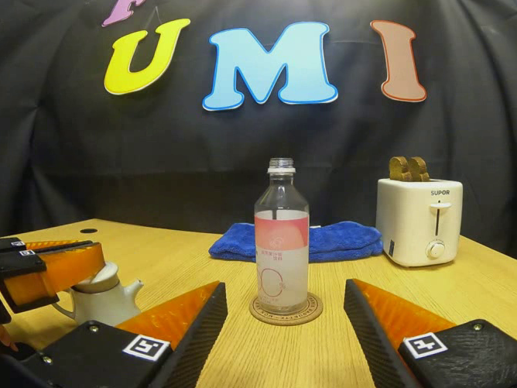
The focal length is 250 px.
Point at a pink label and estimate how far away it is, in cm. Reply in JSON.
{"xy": [280, 234], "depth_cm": 20.6}
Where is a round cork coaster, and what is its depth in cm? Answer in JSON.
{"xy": [308, 314], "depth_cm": 21.6}
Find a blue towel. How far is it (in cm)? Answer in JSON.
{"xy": [346, 240], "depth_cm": 39.3}
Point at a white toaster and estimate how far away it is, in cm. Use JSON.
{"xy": [418, 205], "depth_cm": 30.1}
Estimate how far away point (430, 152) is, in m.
0.501
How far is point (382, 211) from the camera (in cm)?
42.2
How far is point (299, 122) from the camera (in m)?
0.531
